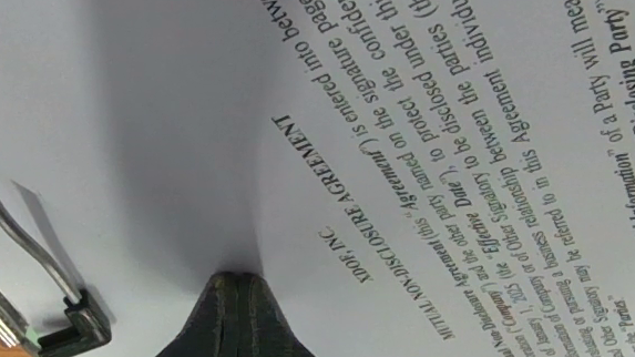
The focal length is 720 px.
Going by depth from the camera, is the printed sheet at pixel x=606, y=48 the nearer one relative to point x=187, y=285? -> Yes
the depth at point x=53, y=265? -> 0.140 m
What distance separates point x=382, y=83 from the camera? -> 0.111 m
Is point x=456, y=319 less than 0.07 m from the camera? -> No
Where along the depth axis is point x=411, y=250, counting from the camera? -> 0.142 m
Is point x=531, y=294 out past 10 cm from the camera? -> Yes
